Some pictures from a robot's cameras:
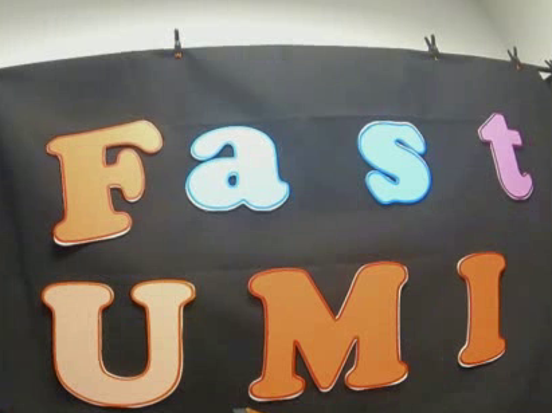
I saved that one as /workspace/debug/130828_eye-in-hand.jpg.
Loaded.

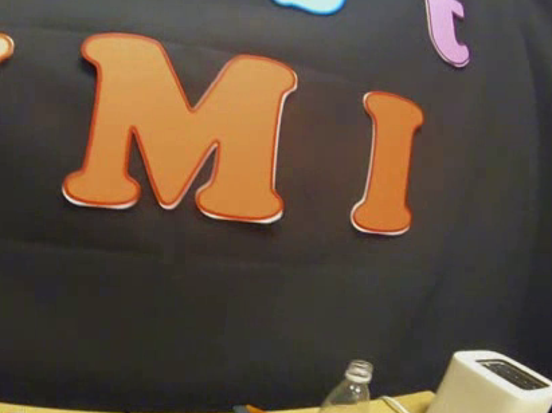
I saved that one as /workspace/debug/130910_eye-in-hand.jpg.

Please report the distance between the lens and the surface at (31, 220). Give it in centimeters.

Somewhere near 54.9 centimetres.

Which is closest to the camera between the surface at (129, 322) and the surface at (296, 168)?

That would be the surface at (129, 322).

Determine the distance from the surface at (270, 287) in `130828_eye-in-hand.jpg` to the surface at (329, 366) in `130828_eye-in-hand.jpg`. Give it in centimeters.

22.6 centimetres

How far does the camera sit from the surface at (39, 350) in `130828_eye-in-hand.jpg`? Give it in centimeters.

Around 75.6 centimetres.

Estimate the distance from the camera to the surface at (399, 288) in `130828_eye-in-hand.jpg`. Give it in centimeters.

About 91.2 centimetres.

